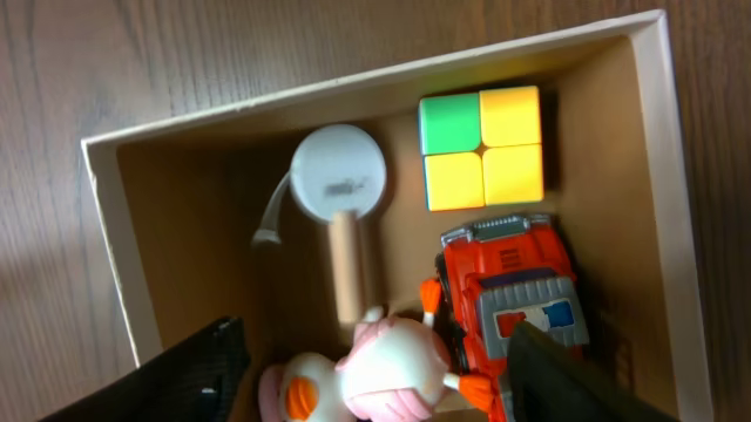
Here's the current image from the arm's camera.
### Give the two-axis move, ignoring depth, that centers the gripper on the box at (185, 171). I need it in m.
left: 0.091 m, up: 0.012 m

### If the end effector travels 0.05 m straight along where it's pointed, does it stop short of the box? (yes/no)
yes

